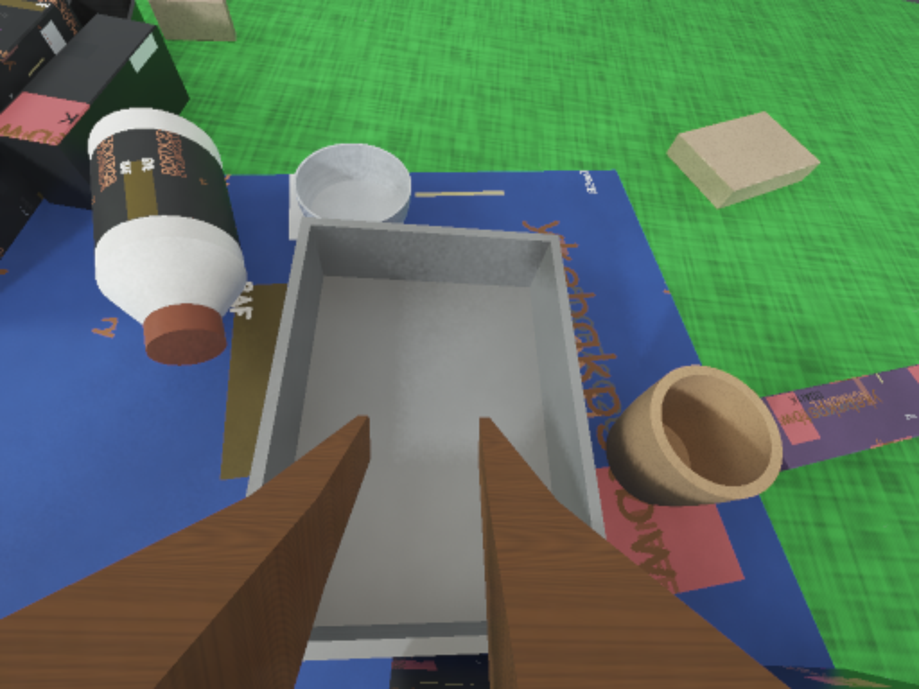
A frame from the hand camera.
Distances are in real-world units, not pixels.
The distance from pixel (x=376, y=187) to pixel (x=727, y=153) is 10.2 inches.
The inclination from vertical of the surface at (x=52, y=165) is 0 degrees.
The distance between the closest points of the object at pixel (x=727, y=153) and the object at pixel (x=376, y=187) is 8.4 inches.
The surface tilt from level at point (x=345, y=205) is 0 degrees.
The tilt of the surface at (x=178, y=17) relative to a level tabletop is 90 degrees.
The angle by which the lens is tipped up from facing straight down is 28 degrees.
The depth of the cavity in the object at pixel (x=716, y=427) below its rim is 2.0 inches.
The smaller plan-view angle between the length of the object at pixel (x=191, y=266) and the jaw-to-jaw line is 67 degrees.
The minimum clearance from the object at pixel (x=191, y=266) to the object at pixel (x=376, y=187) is 1.3 inches.
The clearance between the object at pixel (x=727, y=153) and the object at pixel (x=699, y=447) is 7.0 inches.
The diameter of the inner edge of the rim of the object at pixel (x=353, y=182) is 2.5 inches.
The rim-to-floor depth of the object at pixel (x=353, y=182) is 0.9 inches.
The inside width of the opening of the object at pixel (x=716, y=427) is 1.8 inches.
